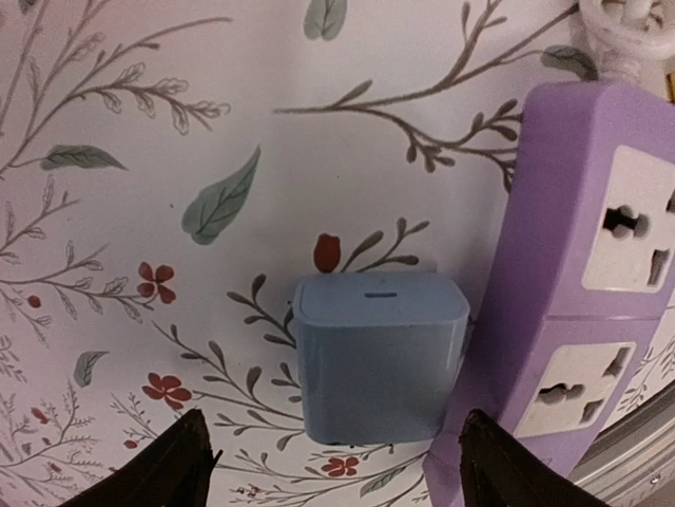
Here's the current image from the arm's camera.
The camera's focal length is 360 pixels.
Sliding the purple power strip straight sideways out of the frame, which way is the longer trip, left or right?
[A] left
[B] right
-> A
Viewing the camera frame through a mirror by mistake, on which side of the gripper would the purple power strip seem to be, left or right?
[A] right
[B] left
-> B
